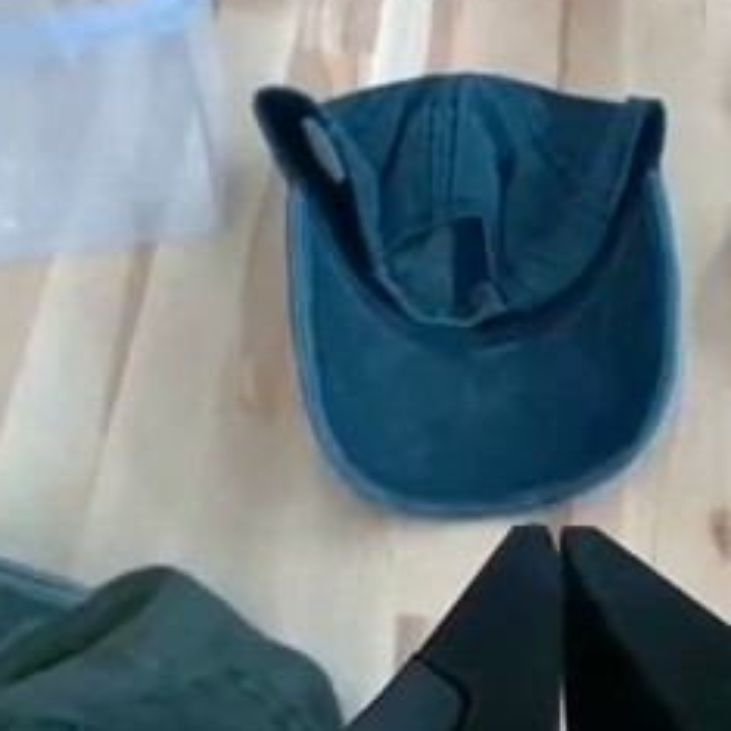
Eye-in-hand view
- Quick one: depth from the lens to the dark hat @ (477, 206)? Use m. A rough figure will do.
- 0.46 m
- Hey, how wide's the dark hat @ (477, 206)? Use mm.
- 153 mm
